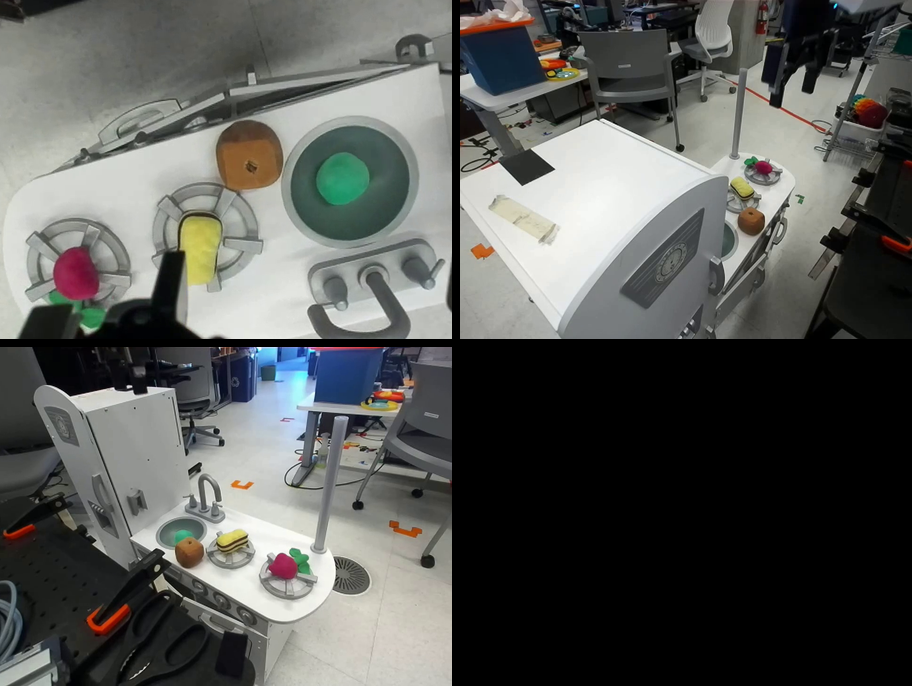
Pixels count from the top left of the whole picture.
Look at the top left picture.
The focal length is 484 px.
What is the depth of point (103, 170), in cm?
59.2
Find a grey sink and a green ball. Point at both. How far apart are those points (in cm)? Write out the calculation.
Grey sink: at (339, 228), depth ≈ 59.5 cm
Green ball: at (343, 180), depth ≈ 58.1 cm
Offset in the image plane ≈ 5.9 cm
Depth offset = 59.5 - 58.1 = 1.4 cm
Distance = √(offset in the image plane² + depth offset²) = √(5.9² + 1.4²) = 6.1 cm
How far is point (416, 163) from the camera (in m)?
0.56
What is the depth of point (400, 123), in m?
0.56
